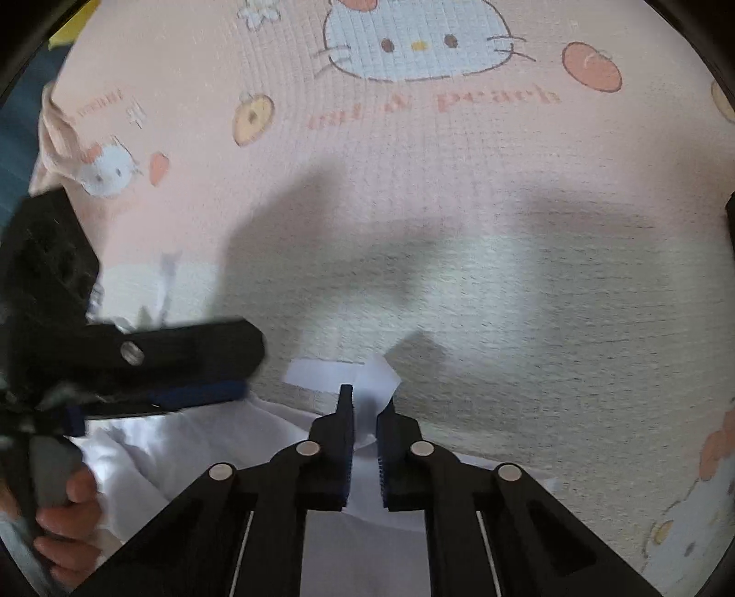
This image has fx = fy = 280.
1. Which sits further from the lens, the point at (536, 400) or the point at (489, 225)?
the point at (489, 225)
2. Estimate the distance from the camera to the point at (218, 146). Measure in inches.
9.8 in
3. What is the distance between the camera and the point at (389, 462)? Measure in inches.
3.1 in
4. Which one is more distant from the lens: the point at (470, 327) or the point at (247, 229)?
the point at (247, 229)
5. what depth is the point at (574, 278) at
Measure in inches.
3.9 in
